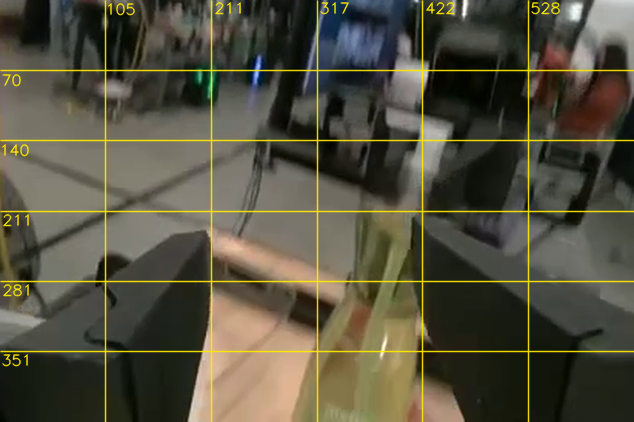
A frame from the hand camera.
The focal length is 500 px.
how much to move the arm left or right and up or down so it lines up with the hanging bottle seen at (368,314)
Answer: 5.3 cm right, 13.4 cm down.
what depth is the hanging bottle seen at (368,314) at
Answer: 29.0 cm.
